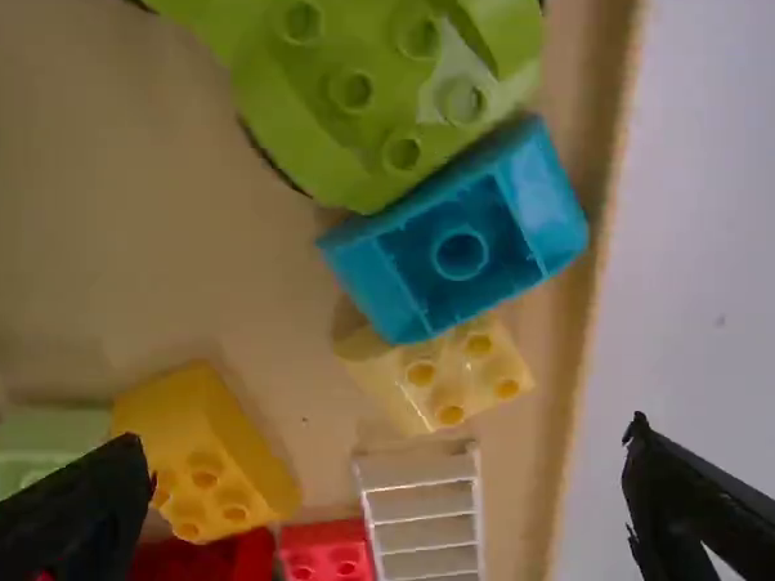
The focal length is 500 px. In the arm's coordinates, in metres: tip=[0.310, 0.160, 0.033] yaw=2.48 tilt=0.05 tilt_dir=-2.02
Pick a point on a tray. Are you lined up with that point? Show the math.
Tray: pixel (131, 247)
Going straight down, the gripper lands at: (389, 351)
Offset right in the image ≈ -0.070 m
Offset up in the image ≈ 0.023 m
Image right, in the arm's axes = (cos(yaw), sin(yaw)) = (cos(2.48), sin(2.48)) = (-0.789, 0.614)
Image up, in the arm's axes = (-sin(yaw), cos(yaw)) = (-0.614, -0.789)
Move = offset right × image right + offset up × image up = -0.070 × (-0.789, 0.614) + 0.023 × (-0.614, -0.789) = (0.041, -0.061) m
New position = tip + move = (0.310, 0.160) + (0.041, -0.061) = (0.351, 0.099) m
Length of the move = √(0.041² + (-0.061)²) = 0.073 m
Lined up (within 0.02 m)? 0.073 ≥ 0.02, so no
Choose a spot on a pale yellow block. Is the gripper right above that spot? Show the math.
Pale yellow block: pixel (451, 378)
Going straight down, the gripper lands at: (389, 351)
Offset right in the image ≈ 0.017 m
Offset up in the image ≈ -0.008 m
Image right, in the arm's axes = (cos(yaw), sin(yaw)) = (cos(2.48), sin(2.48)) = (-0.789, 0.614)
Image up, in the arm's axes = (-sin(yaw), cos(yaw)) = (-0.614, -0.789)
Move = offset right × image right + offset up × image up = 0.017 × (-0.789, 0.614) + (-0.008) × (-0.614, -0.789) = (-0.009, 0.017) m
New position = tip + move = (0.310, 0.160) + (-0.009, 0.017) = (0.301, 0.177) m
Length of the move = √((-0.009)² + 0.017²) = 0.019 m
Lined up (within 0.02 m)? 0.019 < 0.02, so yes
